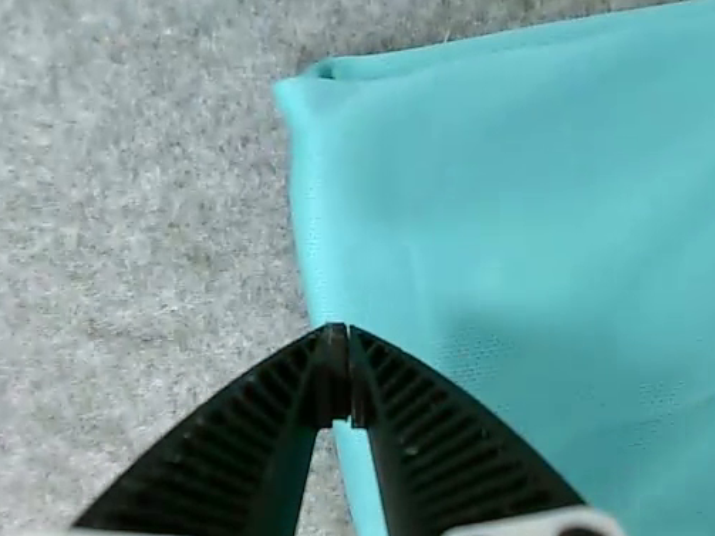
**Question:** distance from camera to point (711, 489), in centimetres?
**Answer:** ~18.2 cm

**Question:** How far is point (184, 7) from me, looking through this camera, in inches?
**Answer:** ~6.1 in

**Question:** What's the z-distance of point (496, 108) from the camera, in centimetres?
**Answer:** ~15.7 cm

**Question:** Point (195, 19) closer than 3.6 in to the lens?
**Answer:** no

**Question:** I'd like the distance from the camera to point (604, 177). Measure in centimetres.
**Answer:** ~16.3 cm

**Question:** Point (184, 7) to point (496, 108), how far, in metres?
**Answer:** ~0.080 m

